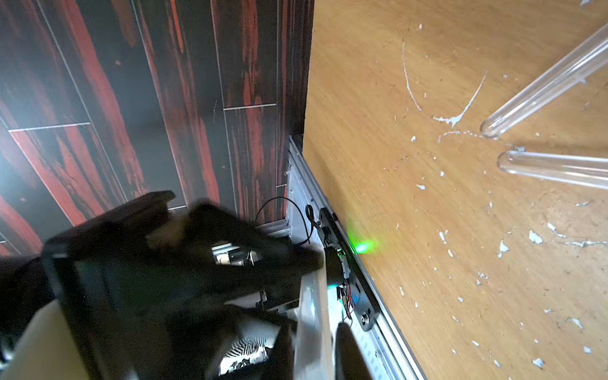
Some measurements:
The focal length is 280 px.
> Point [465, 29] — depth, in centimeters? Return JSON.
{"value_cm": 19.7}
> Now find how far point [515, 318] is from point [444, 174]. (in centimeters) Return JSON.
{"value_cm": 11.2}
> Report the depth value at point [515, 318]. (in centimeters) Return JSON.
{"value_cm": 20.1}
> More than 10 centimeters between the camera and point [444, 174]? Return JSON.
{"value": true}
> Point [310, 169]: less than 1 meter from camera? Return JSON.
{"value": true}
